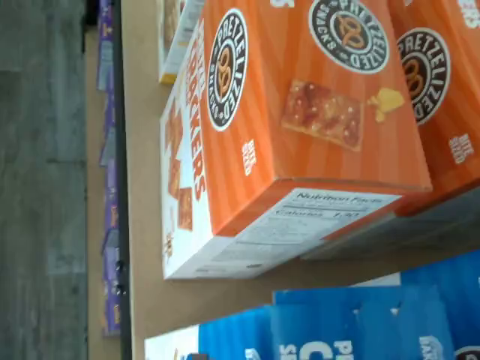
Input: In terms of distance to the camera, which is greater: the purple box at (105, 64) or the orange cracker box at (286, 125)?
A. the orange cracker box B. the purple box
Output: B.
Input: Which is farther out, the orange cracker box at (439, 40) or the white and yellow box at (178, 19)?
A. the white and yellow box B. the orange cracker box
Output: A.
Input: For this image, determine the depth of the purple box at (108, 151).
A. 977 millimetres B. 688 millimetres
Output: A.
